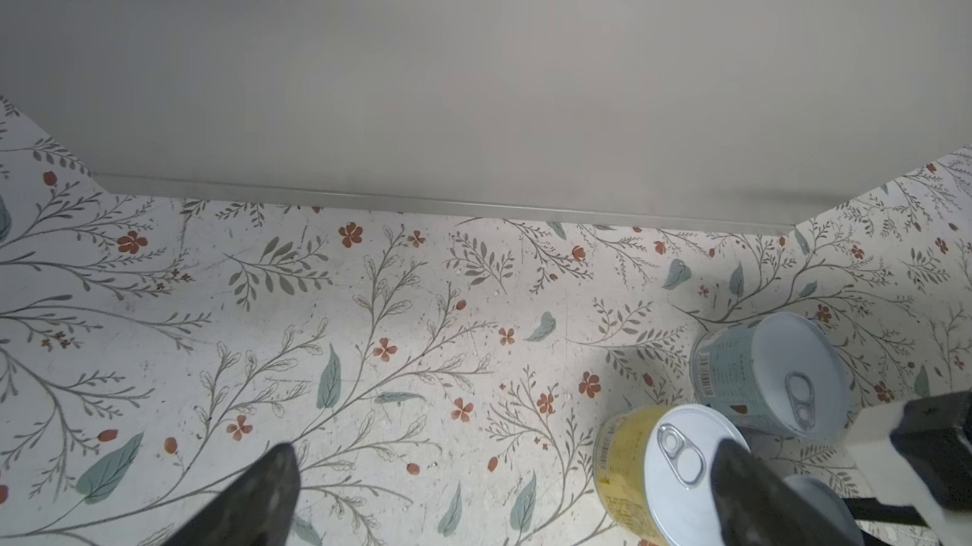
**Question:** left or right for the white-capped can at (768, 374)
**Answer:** right

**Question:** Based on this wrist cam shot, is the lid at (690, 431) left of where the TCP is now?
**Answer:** no

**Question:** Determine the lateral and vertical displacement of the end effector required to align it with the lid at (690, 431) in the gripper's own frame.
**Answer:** right by 11.1 centimeters / down by 12.2 centimeters

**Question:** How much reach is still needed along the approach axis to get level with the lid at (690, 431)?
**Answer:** 10.5 centimeters

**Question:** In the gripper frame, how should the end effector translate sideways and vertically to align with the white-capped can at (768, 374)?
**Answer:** right by 17.5 centimeters / down by 11.4 centimeters

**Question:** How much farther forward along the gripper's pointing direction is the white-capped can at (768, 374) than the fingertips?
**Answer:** 13.8 centimeters

